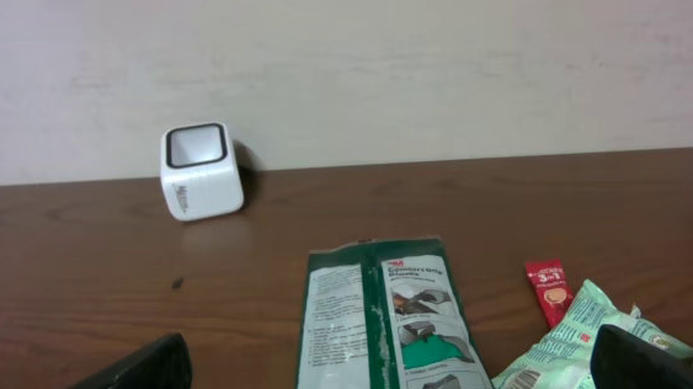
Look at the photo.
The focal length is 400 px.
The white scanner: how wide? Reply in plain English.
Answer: Close to 8 centimetres.
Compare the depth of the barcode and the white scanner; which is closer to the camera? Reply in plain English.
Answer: That would be the barcode.
